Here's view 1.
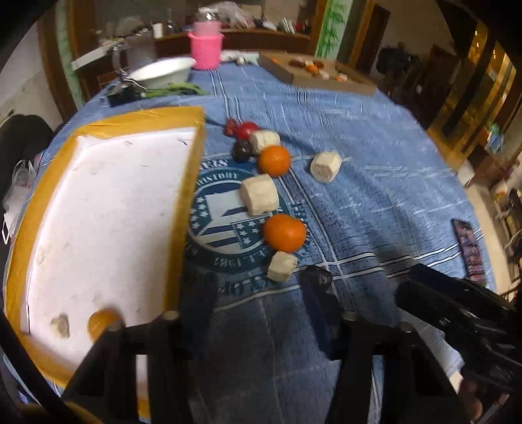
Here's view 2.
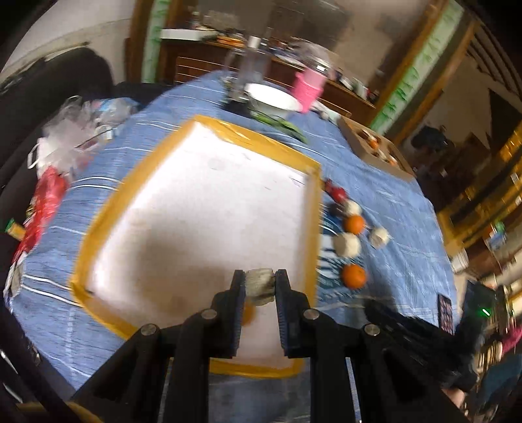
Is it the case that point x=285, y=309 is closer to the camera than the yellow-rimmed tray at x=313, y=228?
yes
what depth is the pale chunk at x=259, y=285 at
around 0.11 m
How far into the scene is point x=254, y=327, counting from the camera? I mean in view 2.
around 0.19 m
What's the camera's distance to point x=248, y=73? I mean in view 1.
around 0.39 m
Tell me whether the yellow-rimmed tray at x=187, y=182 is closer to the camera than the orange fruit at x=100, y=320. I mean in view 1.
no
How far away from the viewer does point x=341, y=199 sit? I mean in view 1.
around 0.21 m
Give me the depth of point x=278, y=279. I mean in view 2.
around 0.11 m
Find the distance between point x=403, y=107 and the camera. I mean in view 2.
around 0.84 m
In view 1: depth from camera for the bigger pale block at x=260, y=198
around 0.17 m
